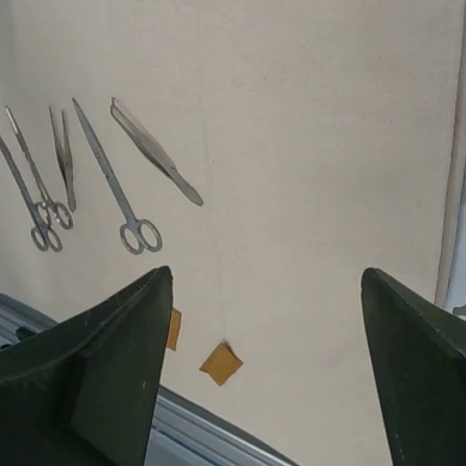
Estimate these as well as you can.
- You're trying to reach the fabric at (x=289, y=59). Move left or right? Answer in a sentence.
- The fabric at (x=289, y=59) lies to the gripper's right.
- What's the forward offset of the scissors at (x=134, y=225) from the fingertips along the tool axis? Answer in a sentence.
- The approach depth from the fingertips to the scissors at (x=134, y=225) is about 165 millimetres.
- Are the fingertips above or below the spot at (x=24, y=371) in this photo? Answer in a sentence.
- In the photo, the fingertips are above the spot at (x=24, y=371).
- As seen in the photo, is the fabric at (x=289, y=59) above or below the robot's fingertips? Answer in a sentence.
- In the photo, the fabric at (x=289, y=59) is above the robot's fingertips.
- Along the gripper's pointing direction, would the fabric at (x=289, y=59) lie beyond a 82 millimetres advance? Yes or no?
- yes
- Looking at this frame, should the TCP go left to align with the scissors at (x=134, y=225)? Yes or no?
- yes
